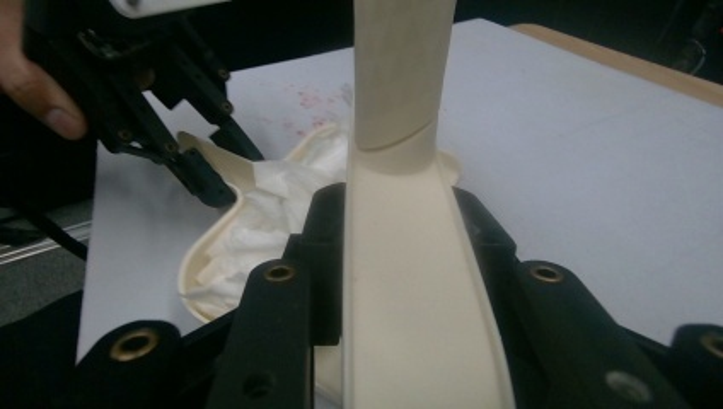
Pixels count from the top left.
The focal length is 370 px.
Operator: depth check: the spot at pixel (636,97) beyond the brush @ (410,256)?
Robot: yes
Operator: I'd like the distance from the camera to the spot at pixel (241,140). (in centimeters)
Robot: 23.8 centimeters
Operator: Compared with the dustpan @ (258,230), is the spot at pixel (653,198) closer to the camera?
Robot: no
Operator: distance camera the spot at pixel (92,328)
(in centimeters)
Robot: 18.6 centimeters
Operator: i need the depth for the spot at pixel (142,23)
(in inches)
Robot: 6.3 inches
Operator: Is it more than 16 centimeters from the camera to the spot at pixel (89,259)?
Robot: yes
